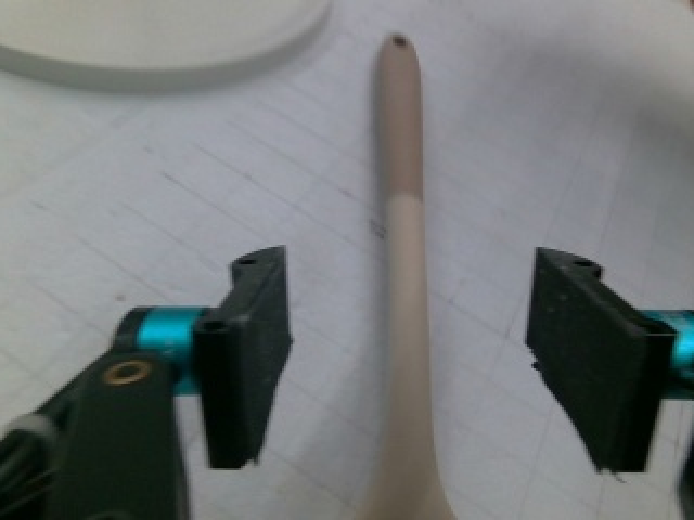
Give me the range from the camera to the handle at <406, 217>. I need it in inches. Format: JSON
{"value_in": 7.5}

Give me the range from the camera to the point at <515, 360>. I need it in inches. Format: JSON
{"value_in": 6.8}

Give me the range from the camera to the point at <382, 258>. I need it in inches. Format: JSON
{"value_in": 7.2}

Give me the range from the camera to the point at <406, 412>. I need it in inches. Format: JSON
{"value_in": 5.7}

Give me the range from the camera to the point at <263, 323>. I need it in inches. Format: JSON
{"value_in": 3.2}

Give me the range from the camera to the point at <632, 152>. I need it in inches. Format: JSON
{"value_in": 10.0}

